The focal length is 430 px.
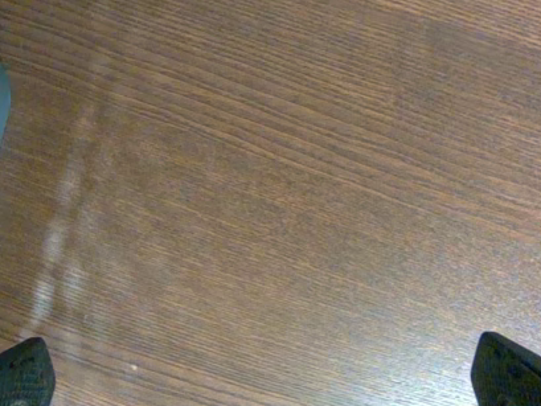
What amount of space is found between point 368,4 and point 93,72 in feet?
0.549

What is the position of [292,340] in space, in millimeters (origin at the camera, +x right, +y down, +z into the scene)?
(14, 84, 261)

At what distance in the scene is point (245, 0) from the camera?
9.87 inches

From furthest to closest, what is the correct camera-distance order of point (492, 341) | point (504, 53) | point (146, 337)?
point (146, 337) > point (504, 53) > point (492, 341)

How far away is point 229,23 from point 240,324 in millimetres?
180

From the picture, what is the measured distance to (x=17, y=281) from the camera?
27.0 cm

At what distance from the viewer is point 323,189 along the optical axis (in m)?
0.254

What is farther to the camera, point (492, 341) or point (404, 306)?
point (404, 306)

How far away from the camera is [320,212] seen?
25.5 centimetres

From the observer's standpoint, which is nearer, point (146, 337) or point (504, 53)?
point (504, 53)

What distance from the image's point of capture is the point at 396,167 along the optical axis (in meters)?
0.251

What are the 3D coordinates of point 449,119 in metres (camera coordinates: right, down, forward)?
(0.102, -0.048, 0.247)

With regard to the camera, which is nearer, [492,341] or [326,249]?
[492,341]

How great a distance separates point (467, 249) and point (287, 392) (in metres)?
0.138

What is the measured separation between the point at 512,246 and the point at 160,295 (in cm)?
21.1

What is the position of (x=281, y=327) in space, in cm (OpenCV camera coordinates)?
(0.6, 7.6, 26.1)

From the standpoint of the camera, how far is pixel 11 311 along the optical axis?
0.889 feet

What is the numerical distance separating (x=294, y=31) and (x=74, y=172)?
0.158 m

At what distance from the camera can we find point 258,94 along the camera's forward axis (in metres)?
0.253

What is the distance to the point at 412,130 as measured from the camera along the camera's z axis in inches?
9.80

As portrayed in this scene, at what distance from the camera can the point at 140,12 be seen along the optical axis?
25.5 centimetres

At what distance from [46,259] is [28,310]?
0.036 m

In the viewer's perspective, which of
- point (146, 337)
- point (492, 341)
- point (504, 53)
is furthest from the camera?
point (146, 337)
